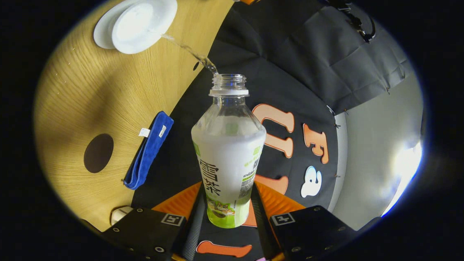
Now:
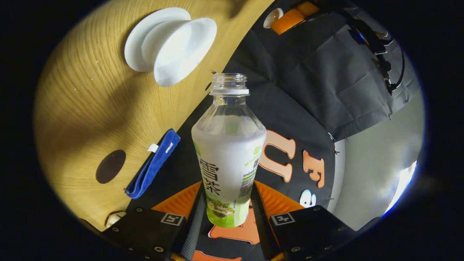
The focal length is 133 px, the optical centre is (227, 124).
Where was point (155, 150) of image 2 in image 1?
[147, 134]
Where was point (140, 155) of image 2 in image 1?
[131, 140]
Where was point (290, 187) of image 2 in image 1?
[293, 164]
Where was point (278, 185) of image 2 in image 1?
[280, 161]
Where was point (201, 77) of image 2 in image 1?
[185, 55]
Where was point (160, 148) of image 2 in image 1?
[152, 132]
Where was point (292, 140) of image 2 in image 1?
[290, 114]
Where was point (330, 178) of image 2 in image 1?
[334, 153]
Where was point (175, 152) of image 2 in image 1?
[169, 137]
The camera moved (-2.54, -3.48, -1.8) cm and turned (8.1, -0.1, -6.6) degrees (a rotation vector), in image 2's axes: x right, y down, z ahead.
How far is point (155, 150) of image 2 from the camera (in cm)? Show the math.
In image 1: (147, 134)
Lens distortion: too large to triangulate
Depth ~ 38.9 cm
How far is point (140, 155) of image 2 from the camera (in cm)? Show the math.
In image 1: (131, 140)
Lens distortion: too large to triangulate
Depth ~ 29.6 cm
